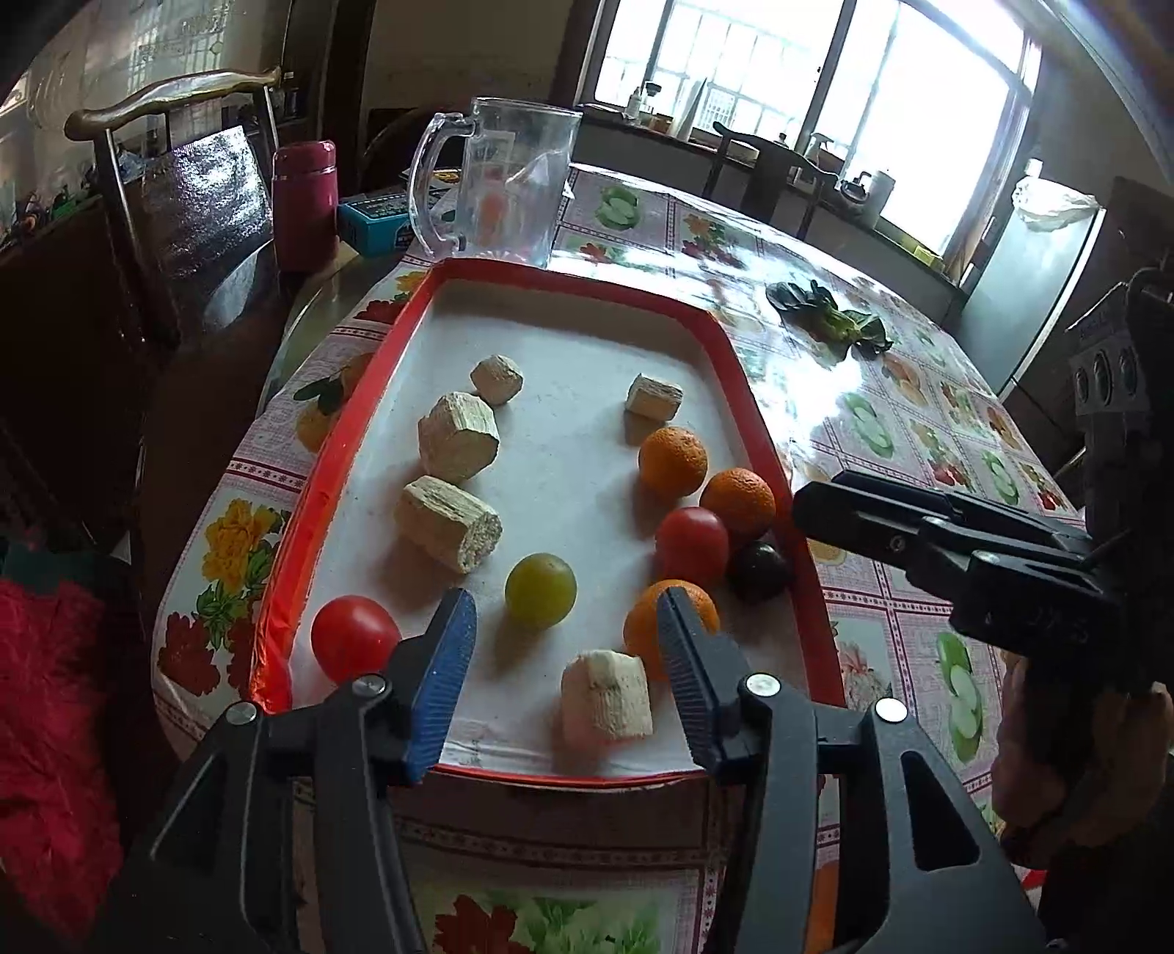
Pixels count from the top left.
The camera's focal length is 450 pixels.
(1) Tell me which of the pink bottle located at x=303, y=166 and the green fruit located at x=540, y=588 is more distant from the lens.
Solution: I'd go with the pink bottle.
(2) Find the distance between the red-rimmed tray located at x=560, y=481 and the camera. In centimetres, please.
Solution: Roughly 21.3 cm from the viewpoint.
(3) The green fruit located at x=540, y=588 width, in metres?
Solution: It's about 0.024 m across.
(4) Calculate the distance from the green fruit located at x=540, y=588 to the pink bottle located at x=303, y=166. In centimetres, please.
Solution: My estimate is 42.5 cm.
